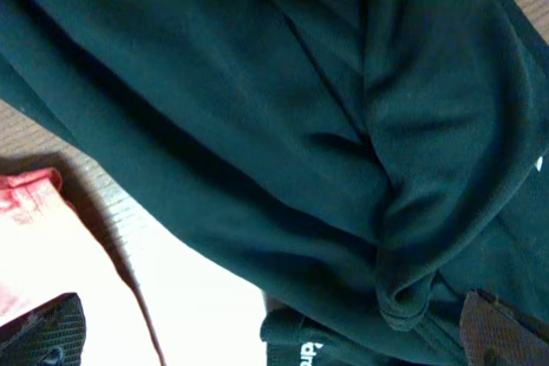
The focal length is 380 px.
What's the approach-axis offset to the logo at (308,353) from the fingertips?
Approximately 106 mm.
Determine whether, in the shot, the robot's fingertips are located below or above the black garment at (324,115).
Below.
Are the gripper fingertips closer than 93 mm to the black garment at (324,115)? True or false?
False.
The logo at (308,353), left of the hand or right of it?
Right.
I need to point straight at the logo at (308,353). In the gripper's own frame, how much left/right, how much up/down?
25 mm right, 130 mm down.
